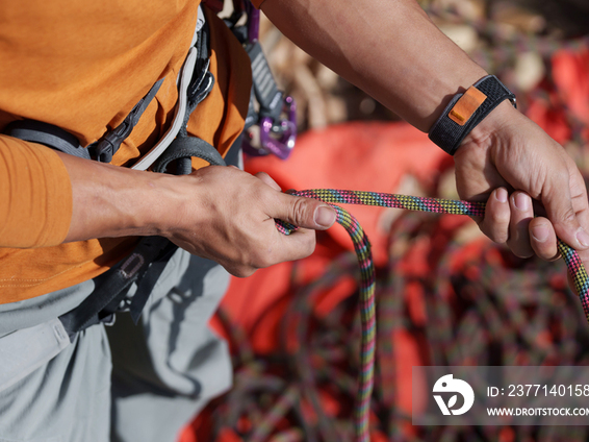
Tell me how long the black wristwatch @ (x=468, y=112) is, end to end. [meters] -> 0.073 m
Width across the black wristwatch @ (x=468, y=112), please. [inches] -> 1.2 in
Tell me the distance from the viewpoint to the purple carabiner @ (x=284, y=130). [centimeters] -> 69.9 cm
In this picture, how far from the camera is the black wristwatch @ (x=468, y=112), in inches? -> 20.7 in
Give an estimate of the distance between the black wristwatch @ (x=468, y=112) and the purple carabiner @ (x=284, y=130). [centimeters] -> 22.4 cm
